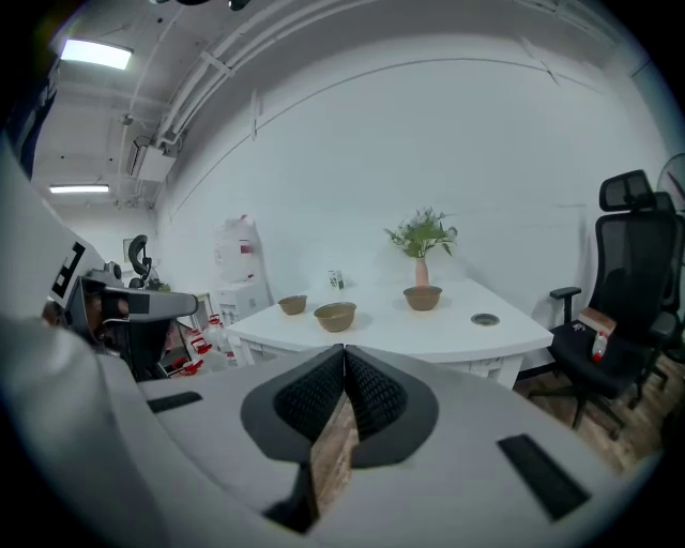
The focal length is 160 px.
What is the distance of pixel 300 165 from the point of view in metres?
0.961

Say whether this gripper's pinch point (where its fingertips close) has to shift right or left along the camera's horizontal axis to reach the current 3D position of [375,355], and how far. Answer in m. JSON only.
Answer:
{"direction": "right", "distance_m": 0.026}

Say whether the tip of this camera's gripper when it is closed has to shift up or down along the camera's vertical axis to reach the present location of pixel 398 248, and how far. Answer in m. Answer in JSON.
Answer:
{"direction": "up", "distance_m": 0.155}

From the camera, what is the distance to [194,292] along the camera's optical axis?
180.5 centimetres

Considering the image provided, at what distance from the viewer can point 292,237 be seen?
3.463 ft

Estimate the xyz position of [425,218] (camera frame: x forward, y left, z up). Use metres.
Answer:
(0.533, -0.292, 0.178)

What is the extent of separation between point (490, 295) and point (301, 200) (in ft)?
3.580

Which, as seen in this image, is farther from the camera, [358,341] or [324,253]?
[324,253]

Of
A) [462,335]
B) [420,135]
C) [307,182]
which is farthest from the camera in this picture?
[307,182]

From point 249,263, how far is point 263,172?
2.384 ft

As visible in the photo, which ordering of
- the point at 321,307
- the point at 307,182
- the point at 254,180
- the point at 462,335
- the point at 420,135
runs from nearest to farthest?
the point at 462,335 < the point at 321,307 < the point at 420,135 < the point at 307,182 < the point at 254,180

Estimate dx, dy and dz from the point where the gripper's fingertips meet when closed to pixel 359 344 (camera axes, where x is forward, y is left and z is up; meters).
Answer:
(0.219, -0.038, -0.109)

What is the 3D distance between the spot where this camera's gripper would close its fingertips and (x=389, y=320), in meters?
0.348

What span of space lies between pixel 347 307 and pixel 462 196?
768 mm

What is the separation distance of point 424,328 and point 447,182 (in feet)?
2.411

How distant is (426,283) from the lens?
0.650 m

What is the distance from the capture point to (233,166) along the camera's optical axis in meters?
1.225

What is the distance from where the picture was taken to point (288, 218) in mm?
1049

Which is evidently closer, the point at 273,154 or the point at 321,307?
the point at 321,307

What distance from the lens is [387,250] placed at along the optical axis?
839 millimetres

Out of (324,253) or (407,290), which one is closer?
(407,290)

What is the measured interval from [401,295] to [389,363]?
0.563 metres

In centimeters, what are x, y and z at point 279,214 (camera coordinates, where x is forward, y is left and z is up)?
(107.4, 46.0, 38.3)

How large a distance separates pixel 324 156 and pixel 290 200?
0.366 meters

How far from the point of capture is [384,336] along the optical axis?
340 millimetres

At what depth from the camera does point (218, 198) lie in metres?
1.362

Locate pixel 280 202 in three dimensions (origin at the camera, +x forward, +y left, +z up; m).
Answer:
(1.059, 0.451, 0.466)
